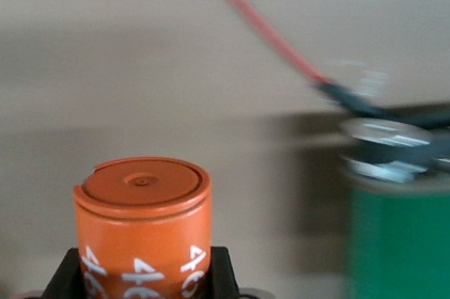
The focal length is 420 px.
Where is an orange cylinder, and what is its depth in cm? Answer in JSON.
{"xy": [143, 209], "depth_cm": 11.6}
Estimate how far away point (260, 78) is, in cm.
23.6
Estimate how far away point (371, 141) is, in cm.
18.1
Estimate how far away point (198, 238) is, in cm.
12.6
